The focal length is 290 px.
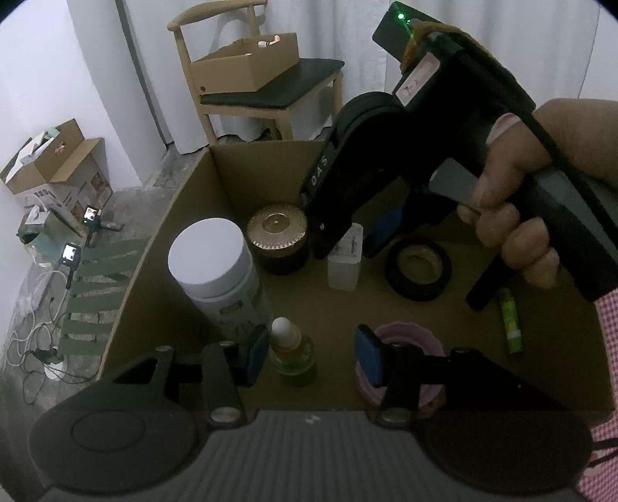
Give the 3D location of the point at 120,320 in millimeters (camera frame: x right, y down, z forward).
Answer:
(-125, 39, 155)

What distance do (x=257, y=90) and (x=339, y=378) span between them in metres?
0.905

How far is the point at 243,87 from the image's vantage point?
2.609 ft

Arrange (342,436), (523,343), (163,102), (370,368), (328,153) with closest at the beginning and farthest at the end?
(342,436) → (370,368) → (328,153) → (523,343) → (163,102)

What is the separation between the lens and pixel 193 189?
0.238 meters

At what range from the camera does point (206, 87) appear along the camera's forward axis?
819 mm

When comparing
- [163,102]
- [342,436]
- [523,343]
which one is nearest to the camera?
[342,436]

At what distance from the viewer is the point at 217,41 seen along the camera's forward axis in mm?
949

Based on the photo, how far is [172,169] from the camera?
142.1 centimetres

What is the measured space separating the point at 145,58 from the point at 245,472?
163.8 centimetres

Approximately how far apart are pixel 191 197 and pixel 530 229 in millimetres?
257

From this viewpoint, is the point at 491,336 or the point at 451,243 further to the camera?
the point at 451,243

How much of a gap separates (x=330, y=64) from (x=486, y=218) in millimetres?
1133

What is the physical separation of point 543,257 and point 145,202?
5.077 ft

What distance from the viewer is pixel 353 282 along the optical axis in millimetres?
281

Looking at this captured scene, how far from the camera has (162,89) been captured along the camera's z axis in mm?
1135

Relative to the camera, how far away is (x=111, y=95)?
0.917 meters

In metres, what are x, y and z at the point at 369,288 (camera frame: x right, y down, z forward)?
(0.063, 0.029, 0.296)

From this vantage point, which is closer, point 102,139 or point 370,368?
point 370,368

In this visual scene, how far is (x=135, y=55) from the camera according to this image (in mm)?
942

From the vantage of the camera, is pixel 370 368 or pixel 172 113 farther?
pixel 172 113

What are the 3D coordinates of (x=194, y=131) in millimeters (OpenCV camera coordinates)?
(-627, -709, 1346)
